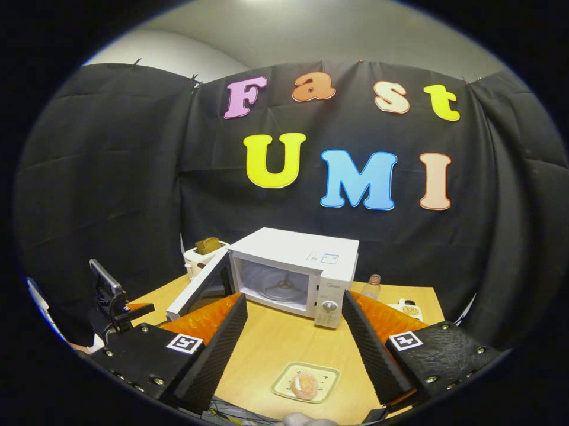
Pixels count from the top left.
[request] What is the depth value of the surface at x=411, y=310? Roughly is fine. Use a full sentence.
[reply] The distance from the camera to the surface at x=411, y=310 is 0.49 meters.
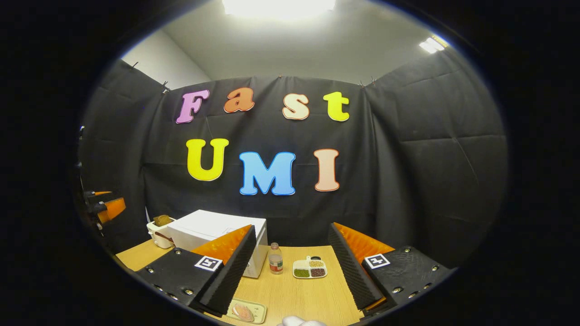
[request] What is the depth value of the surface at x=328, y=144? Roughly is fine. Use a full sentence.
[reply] The distance from the camera to the surface at x=328, y=144 is 0.91 meters.
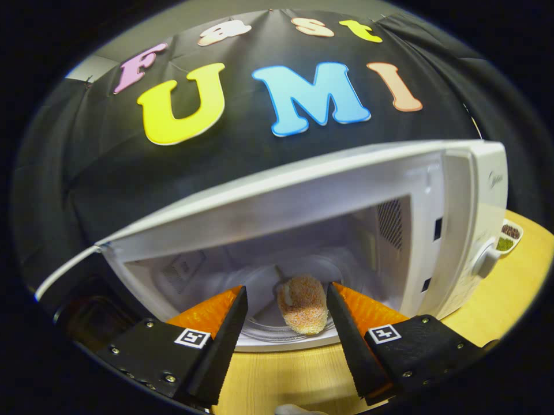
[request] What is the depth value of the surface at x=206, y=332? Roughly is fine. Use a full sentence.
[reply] The distance from the camera to the surface at x=206, y=332 is 0.07 meters.
